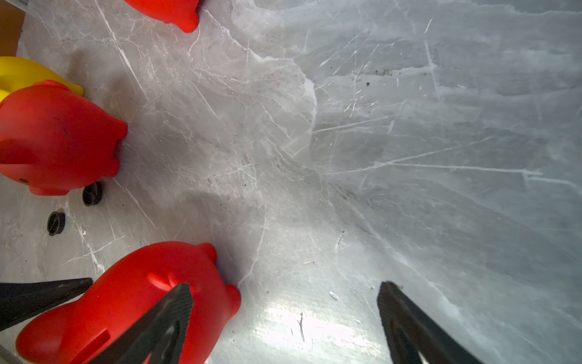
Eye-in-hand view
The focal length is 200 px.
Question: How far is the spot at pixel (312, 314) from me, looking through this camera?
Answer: Approximately 17.3 centimetres.

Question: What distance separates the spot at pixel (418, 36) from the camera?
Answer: Approximately 17.0 centimetres.

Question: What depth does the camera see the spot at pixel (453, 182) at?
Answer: Approximately 14.9 centimetres.

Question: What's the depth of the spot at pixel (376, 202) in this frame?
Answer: Approximately 16.6 centimetres.

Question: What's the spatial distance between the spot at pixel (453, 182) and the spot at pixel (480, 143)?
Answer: Approximately 3.2 centimetres.

